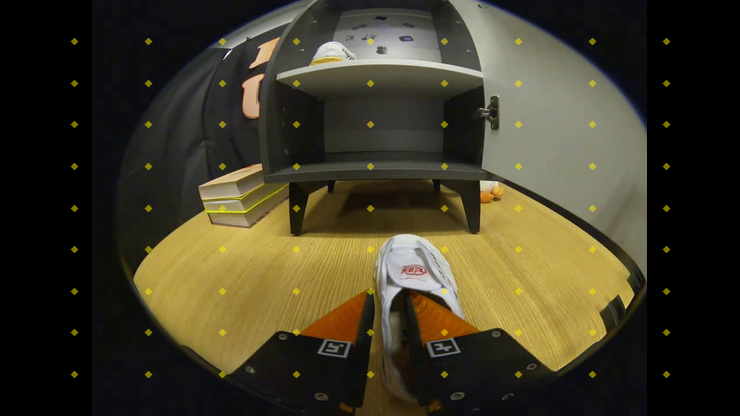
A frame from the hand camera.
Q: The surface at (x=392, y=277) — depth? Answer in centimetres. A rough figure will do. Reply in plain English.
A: Roughly 15 cm from the viewpoint.
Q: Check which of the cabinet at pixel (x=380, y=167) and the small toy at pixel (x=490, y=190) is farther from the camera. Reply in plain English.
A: the small toy
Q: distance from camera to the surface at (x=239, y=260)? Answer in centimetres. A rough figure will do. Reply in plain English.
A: 24 cm or so.
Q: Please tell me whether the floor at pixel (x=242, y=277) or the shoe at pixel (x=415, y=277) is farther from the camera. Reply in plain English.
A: The floor sits farther back.
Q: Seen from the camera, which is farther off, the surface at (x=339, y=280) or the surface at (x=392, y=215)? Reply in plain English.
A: Probably the surface at (x=392, y=215).
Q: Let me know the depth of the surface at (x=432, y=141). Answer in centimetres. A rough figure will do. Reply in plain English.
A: The surface at (x=432, y=141) sits about 43 cm away.
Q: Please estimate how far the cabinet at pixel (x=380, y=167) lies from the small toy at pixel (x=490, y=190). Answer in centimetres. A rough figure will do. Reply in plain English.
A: Straight line: 35 cm.
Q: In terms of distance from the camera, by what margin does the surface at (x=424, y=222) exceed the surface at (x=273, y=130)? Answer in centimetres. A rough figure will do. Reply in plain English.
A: About 10 cm.
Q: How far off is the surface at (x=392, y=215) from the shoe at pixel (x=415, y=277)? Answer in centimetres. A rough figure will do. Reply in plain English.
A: My estimate is 23 cm.
